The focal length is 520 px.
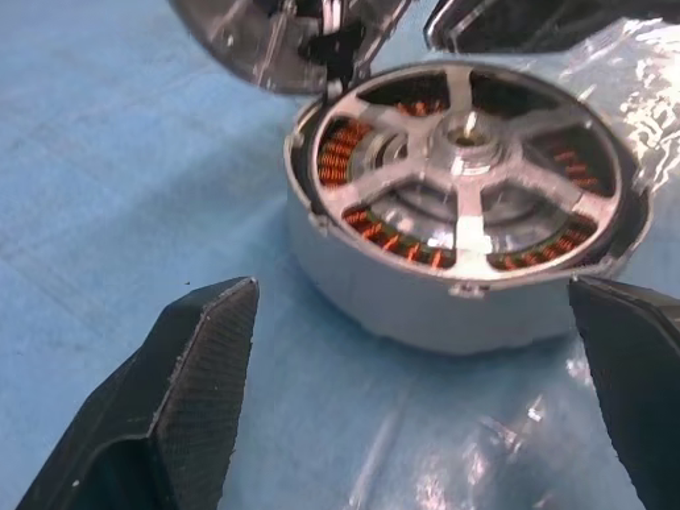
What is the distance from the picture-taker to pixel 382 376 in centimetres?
12.5

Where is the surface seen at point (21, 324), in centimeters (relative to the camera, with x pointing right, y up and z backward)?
(-7.9, -1.7, -13.1)

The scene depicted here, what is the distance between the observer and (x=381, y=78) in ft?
0.50

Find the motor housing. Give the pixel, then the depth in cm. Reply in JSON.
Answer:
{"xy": [372, 297], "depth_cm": 11.3}

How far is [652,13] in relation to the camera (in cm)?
12.4

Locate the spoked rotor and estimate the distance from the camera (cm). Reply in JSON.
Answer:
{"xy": [467, 229], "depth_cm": 11.7}

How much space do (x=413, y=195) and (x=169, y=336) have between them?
0.07m

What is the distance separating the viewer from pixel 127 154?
0.594 feet

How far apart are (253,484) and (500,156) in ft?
0.32

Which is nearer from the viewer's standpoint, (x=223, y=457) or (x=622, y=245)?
(x=223, y=457)

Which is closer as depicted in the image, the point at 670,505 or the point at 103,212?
the point at 670,505

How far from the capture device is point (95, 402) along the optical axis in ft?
0.22

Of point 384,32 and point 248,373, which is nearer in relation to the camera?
point 248,373

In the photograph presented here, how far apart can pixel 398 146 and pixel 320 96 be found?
0.03m

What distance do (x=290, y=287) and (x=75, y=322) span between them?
5.5cm

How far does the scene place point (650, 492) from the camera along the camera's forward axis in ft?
0.24

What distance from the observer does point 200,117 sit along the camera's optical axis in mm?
198

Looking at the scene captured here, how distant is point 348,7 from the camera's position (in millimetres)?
144

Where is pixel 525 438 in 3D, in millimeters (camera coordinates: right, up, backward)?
(42, -42, -115)
